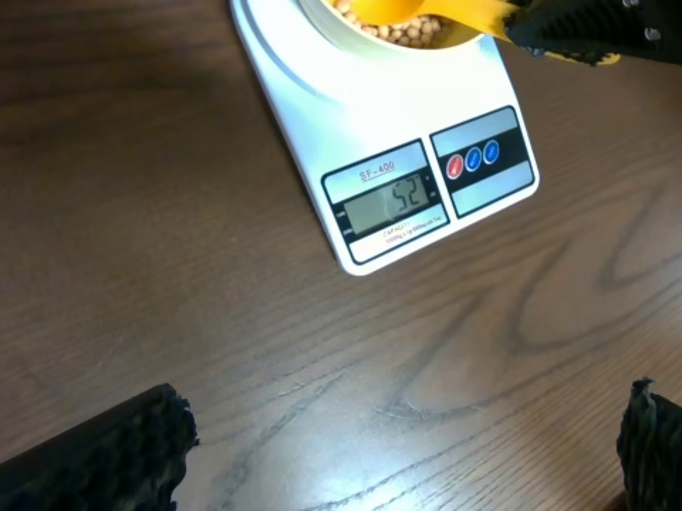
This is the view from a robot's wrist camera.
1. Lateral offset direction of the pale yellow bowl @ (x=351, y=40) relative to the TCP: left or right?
left
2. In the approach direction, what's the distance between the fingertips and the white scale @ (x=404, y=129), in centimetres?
It's 20.7cm.
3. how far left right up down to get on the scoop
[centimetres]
3.5cm to the right and 7.6cm up.
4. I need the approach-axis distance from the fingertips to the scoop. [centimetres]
Roughly 17.5cm ahead of the tips.
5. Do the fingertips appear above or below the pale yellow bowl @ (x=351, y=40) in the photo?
The fingertips appear below the pale yellow bowl @ (x=351, y=40) in the photo.
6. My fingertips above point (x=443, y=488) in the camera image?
Yes.
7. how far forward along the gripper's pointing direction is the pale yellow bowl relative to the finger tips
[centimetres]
I'd say 17.5cm.
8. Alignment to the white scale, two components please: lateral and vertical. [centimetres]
You'd go 0.4cm to the left and 1.9cm up.
